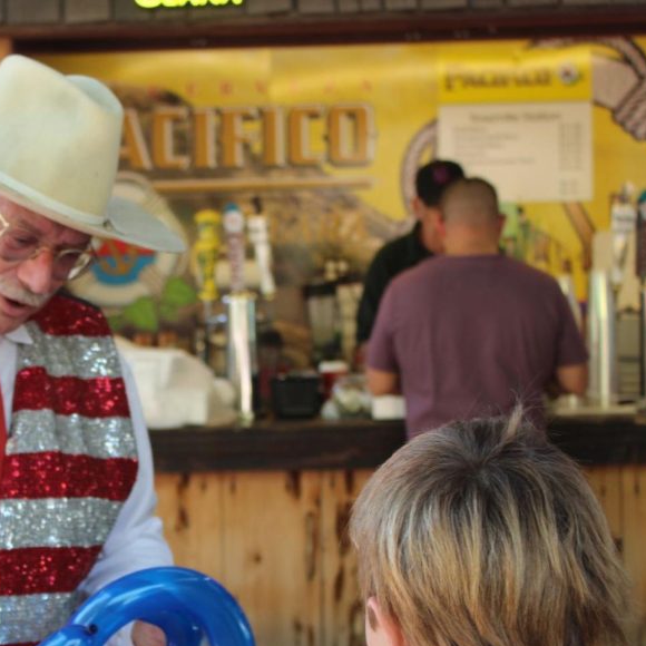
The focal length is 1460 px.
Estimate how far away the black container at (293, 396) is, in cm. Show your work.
Endpoints: (270, 397), (324, 397)
Real size ≈ 19.1 cm
Size in pixels = 324 - 270 = 54 px
Distance = focal length * real size / size in pixels = 1460 * 19.1 / 54 = 516.4 cm
